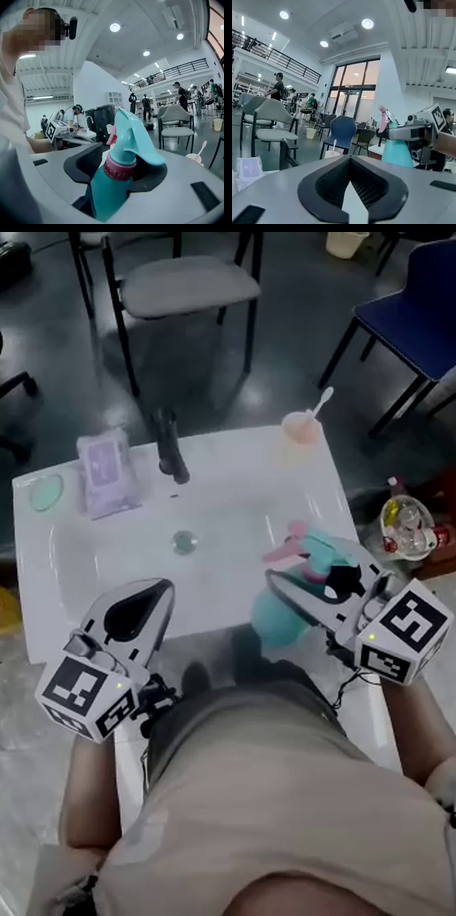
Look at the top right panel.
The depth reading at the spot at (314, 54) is 5.94 m.
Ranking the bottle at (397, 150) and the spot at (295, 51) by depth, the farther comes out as the spot at (295, 51).
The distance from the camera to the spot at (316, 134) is 3.03 m.
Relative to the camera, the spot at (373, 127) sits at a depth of 3.17 m.
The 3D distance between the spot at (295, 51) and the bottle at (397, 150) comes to 7.11 m.
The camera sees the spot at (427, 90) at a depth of 2.60 m.
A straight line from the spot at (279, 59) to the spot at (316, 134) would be 5.09 m long.
